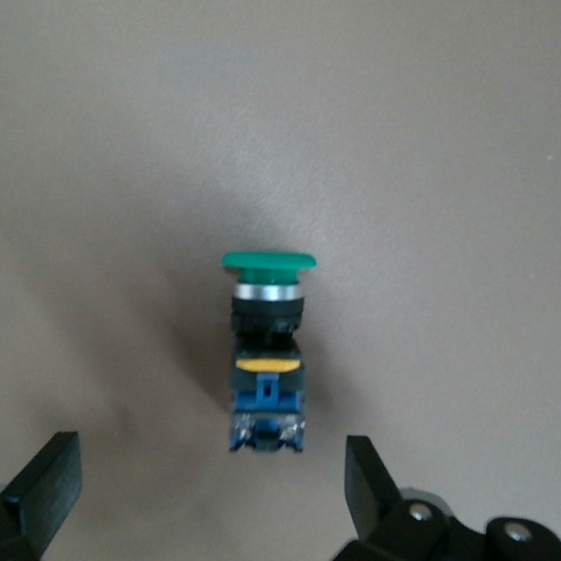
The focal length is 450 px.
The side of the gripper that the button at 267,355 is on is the right.
